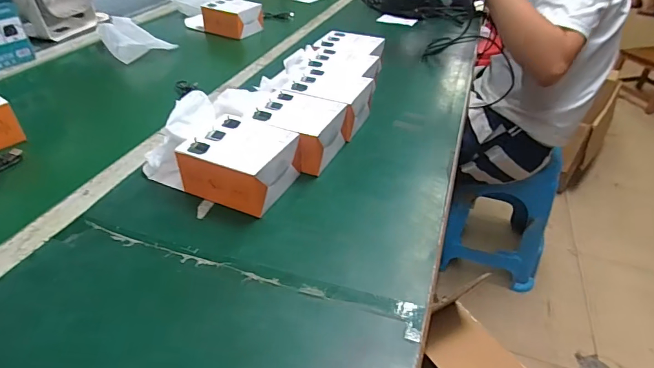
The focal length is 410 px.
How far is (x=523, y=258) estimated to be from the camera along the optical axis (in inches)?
52.78

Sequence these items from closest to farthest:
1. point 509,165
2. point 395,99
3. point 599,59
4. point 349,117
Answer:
point 349,117 → point 395,99 → point 599,59 → point 509,165

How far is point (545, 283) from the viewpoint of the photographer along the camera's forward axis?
138.1 centimetres

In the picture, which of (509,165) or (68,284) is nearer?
(68,284)

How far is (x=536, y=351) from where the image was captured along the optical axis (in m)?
1.192

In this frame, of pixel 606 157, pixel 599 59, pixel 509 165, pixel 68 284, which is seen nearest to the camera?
pixel 68 284

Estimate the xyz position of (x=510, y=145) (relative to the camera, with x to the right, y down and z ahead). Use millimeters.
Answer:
(473, -99, 1054)

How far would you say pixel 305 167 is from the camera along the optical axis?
1.746ft

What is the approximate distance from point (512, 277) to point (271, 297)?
1.212 metres

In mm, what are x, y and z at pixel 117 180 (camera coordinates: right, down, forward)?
(-269, -5, 526)

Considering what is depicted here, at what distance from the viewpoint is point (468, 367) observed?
2.798 feet

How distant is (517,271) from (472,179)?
38.9 centimetres

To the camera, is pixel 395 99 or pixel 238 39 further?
pixel 238 39

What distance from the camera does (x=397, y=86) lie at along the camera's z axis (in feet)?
2.713

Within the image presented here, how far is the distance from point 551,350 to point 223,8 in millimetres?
1301

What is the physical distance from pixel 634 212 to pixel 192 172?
195.6cm

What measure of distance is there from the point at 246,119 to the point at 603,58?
874mm

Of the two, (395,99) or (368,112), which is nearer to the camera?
(368,112)

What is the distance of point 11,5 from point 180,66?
31.4 cm

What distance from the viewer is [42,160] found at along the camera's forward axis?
0.863m

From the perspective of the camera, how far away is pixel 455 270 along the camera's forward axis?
1.427 metres

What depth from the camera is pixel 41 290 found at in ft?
1.267

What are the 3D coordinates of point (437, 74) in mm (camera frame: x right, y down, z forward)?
(245, -243, 908)
